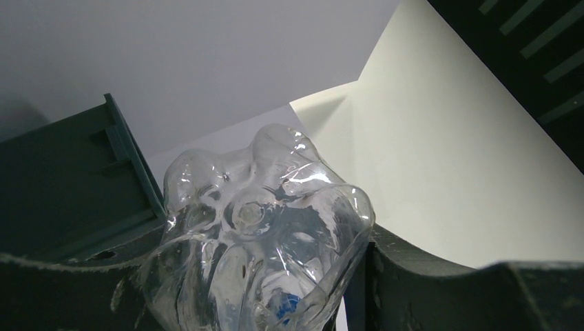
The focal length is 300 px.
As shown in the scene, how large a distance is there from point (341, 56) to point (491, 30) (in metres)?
1.009

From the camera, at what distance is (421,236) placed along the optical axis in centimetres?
98.9

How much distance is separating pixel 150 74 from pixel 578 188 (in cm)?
160.1

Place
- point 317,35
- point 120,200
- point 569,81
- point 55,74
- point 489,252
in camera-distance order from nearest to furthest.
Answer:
point 120,200 < point 55,74 < point 317,35 < point 489,252 < point 569,81

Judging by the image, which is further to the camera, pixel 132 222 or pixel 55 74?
pixel 55 74

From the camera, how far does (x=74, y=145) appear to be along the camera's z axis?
48.1 centimetres

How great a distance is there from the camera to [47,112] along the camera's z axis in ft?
2.029

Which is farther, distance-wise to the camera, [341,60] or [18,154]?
[341,60]

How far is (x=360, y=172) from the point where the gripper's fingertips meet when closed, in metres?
0.927

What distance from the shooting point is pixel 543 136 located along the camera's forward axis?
1.272 m

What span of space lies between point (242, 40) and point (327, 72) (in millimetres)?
393

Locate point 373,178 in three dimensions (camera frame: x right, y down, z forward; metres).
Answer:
(0.289, 0.040, 1.043)

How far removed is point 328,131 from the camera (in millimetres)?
1086

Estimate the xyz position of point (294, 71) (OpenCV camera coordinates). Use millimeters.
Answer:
(10, -304, 942)

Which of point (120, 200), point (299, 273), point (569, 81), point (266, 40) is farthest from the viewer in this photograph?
point (569, 81)

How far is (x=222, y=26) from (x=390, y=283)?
72.5 cm

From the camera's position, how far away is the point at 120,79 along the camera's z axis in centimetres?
65.1

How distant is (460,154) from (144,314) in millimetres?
1287

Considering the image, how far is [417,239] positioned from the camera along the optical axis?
981mm

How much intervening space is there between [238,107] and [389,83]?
659 mm

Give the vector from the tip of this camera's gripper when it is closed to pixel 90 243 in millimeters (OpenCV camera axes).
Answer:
(-291, 94, 286)

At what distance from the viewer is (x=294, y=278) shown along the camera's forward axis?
7.3 cm

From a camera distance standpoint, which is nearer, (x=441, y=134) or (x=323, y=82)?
(x=323, y=82)

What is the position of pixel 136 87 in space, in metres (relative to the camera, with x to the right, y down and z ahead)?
(-0.359, -0.186, 0.686)

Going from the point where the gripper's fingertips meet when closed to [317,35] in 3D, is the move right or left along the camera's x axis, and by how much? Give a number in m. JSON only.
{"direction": "right", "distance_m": 0.083}

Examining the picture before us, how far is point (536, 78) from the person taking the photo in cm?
140.6

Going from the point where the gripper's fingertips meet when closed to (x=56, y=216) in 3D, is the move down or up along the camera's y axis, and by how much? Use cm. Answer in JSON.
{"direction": "down", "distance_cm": 5.4}
